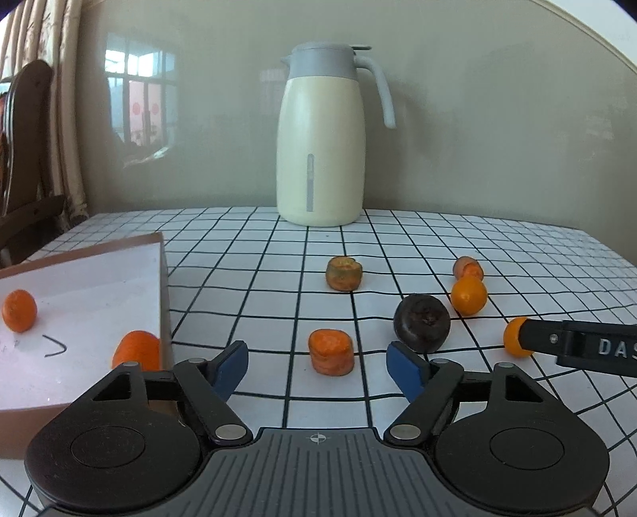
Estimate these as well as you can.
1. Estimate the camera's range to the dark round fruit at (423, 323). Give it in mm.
193 mm
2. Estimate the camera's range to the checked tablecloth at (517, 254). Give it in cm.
36.2 cm
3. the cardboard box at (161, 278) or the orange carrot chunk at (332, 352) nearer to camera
the orange carrot chunk
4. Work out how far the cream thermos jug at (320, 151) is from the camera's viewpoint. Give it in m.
0.368 m
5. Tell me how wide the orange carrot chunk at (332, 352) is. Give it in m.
0.026 m
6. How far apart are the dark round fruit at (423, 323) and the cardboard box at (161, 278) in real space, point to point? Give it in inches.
7.6 in
